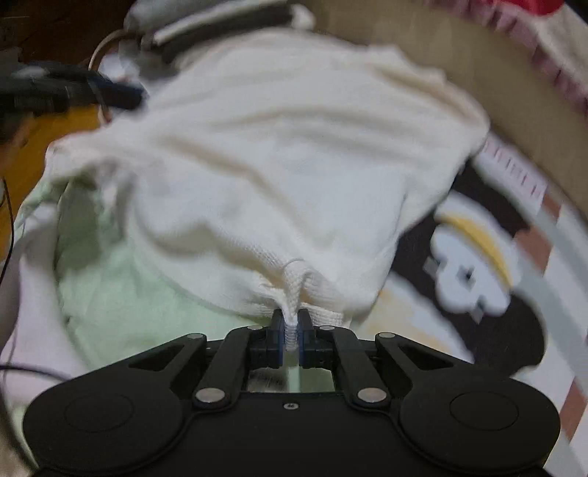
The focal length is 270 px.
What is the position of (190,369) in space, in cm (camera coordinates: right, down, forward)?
(-2.8, 3.3, 6.9)

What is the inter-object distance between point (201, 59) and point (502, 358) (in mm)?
681

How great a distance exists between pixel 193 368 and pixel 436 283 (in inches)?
8.56

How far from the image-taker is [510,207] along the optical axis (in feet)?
0.835

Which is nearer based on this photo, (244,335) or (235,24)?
(244,335)

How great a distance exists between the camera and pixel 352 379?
0.198 ft

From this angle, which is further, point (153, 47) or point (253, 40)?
point (253, 40)

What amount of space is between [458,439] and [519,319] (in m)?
0.247

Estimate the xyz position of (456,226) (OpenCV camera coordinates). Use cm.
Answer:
(17.4, -2.7, 24.6)

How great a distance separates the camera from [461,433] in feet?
0.119

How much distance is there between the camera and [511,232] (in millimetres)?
237

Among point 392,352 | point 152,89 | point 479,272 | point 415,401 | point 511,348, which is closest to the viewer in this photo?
point 415,401

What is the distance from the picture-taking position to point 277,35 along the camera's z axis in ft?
1.548

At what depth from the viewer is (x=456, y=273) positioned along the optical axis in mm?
221

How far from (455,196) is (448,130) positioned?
0.340 ft

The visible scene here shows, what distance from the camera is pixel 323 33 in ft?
1.703

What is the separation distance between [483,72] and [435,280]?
1.409ft

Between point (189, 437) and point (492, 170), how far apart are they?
0.413 meters

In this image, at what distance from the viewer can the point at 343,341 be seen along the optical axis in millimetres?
85

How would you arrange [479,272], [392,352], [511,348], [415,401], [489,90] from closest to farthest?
[415,401], [392,352], [511,348], [479,272], [489,90]

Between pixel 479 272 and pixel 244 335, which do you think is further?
pixel 479 272

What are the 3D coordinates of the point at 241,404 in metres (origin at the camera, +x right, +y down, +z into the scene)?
(-0.011, 0.033, 0.052)

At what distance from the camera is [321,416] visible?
0.161ft
